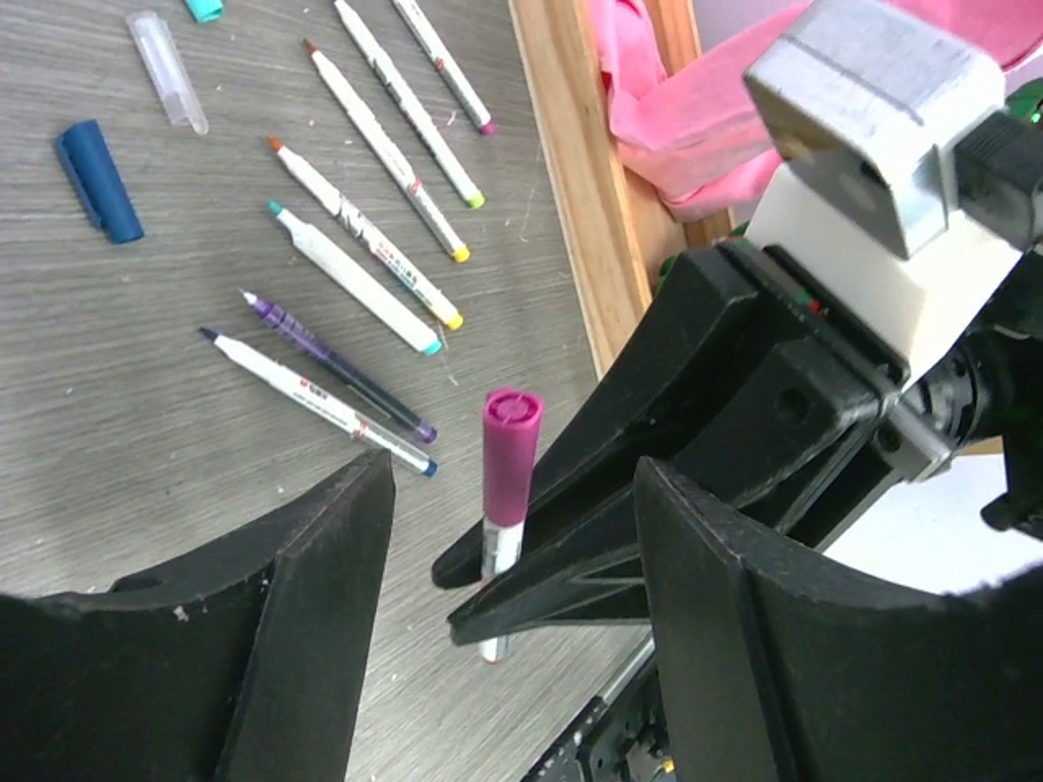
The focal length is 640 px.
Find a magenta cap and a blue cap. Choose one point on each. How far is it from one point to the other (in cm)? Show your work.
Magenta cap: pixel (512, 414), depth ≈ 12.7 cm
Blue cap: pixel (82, 147), depth ≈ 21.9 cm
Gap in the image plane ≈ 17.5 cm
Depth gap = 21.9 - 12.7 = 9.2 cm
Distance = √(gap in the image plane² + depth gap²) = √(17.5² + 9.2²) = 19.8 cm
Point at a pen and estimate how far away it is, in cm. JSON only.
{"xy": [295, 386], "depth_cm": 27.6}
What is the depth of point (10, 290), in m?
0.21
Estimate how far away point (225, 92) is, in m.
0.27
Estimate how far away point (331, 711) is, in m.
0.10
